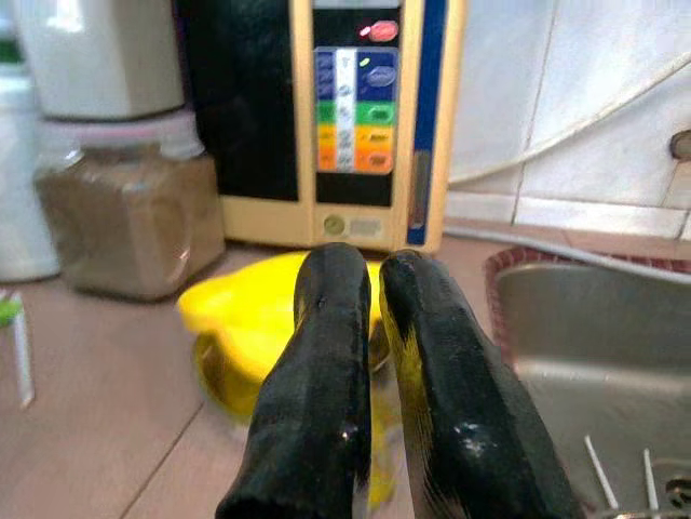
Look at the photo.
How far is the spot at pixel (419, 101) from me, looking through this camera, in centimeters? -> Looks like 34.6 cm.
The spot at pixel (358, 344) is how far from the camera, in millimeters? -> About 68 mm from the camera.
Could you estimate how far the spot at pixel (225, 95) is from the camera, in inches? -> Its depth is about 14.5 in.
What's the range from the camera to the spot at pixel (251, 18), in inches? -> About 13.4 in.
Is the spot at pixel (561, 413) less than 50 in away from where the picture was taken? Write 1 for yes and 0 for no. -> 1
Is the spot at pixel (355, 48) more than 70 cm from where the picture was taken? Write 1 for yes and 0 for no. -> 0
